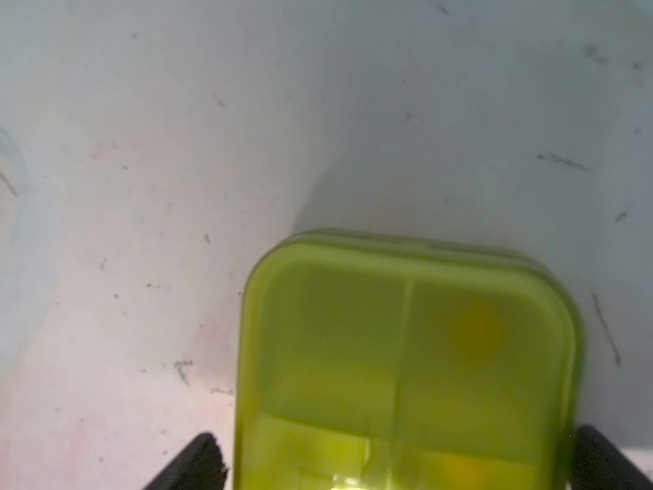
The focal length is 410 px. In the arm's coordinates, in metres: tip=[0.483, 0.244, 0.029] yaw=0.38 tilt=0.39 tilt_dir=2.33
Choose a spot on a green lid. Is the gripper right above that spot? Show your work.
Green lid: at (365, 441)
Spot straight below the gripper: (385, 445)
Error right in the image: about -0.003 m
Error up in the image: about 0.006 m
Image right, in the arm's axes = (cos(yaw), sin(yaw)) = (cos(0.38), sin(0.38)) = (0.929, 0.371)
Image up, in the arm's axes = (-sin(yaw), cos(yaw)) = (-0.371, 0.929)
Move = error right * image right + error up * image up = -0.003 * (0.929, 0.371) + 0.006 * (-0.371, 0.929) = (-0.005, 0.004) m
Goal = tip + move = (0.483, 0.244) + (-0.005, 0.004) = (0.478, 0.248) m
Length of the move = sqrt((-0.005)^2 + 0.004^2) = 0.006 m
Lined up (within 0.02 m)? 0.006 < 0.02, so yes
